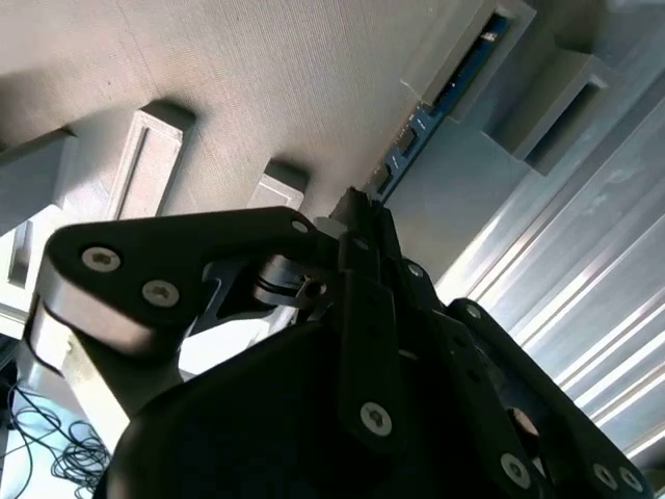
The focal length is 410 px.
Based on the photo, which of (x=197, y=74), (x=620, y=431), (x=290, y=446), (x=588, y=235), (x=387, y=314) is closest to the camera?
(x=290, y=446)

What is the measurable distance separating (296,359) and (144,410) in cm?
2.8

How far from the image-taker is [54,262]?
71 mm

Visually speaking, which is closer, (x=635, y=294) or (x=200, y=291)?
(x=200, y=291)

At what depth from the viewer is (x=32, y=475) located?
1556mm

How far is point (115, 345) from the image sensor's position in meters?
0.071

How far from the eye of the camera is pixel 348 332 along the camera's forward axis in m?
0.082

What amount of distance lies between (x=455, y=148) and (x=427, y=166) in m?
0.012

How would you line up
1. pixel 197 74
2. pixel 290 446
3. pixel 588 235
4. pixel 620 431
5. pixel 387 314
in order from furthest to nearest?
pixel 620 431 → pixel 588 235 → pixel 197 74 → pixel 387 314 → pixel 290 446

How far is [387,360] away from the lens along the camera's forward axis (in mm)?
80

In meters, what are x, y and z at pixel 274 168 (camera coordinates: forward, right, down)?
(0.157, -0.021, -0.029)

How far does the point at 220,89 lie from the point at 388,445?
129 mm

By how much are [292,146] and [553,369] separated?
18.4 centimetres

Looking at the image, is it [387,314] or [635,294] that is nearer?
[387,314]

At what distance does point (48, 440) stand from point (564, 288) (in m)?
1.802

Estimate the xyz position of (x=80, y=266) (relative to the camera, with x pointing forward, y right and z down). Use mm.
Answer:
(72, -44, 4)

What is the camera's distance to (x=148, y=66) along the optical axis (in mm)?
142

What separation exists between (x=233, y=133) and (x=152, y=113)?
2.8cm

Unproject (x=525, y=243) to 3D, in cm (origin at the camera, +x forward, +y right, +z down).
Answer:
(18.2, 8.6, -0.1)

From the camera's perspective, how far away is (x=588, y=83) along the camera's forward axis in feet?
0.406

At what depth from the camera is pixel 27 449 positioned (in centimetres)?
147.2

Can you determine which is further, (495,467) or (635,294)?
(635,294)

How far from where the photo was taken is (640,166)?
0.163 meters
